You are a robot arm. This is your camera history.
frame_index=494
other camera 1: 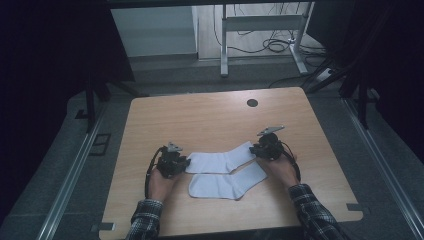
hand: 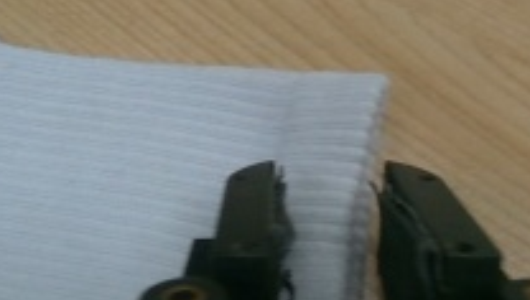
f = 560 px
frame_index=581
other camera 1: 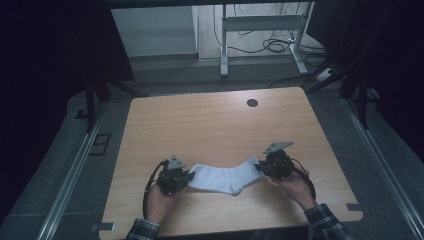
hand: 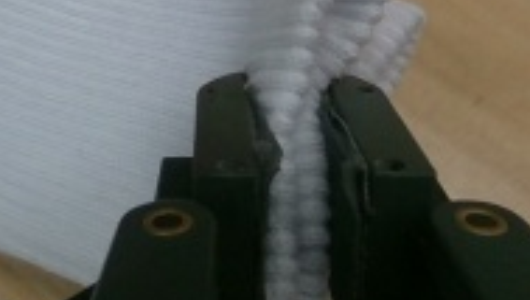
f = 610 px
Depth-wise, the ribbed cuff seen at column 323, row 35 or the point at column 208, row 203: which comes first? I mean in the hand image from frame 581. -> Measured from the camera, the closer of the ribbed cuff seen at column 323, row 35 and the point at column 208, row 203 is the point at column 208, row 203.
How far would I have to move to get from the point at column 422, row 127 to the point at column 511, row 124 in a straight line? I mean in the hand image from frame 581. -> Straight-line distance, the point at column 422, row 127 to the point at column 511, row 124: 2.1 centimetres.
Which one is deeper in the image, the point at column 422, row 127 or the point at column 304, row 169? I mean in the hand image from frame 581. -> Of the point at column 304, row 169 and the point at column 422, row 127, the one sitting further away is the point at column 422, row 127.
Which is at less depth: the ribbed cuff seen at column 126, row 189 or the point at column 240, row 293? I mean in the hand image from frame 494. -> Of the ribbed cuff seen at column 126, row 189 and the point at column 240, row 293, the camera is closer to the point at column 240, row 293.
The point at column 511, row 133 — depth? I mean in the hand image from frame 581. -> Measured from the camera, the point at column 511, row 133 is 14.4 centimetres away.
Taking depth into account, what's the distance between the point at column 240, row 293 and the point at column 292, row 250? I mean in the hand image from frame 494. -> Going straight from the point at column 240, row 293 to the point at column 292, row 250 covers 2.2 centimetres.
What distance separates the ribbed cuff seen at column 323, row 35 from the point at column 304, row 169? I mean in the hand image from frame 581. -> The distance of the ribbed cuff seen at column 323, row 35 from the point at column 304, row 169 is about 3.5 centimetres.
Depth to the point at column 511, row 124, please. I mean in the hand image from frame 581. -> The point at column 511, row 124 lies at roughly 14.4 centimetres from the camera.
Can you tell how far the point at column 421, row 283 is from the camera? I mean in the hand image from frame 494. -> The camera sees the point at column 421, row 283 at a depth of 7.3 centimetres.
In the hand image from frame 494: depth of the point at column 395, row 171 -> In camera coordinates, the point at column 395, row 171 has a depth of 9.1 centimetres.
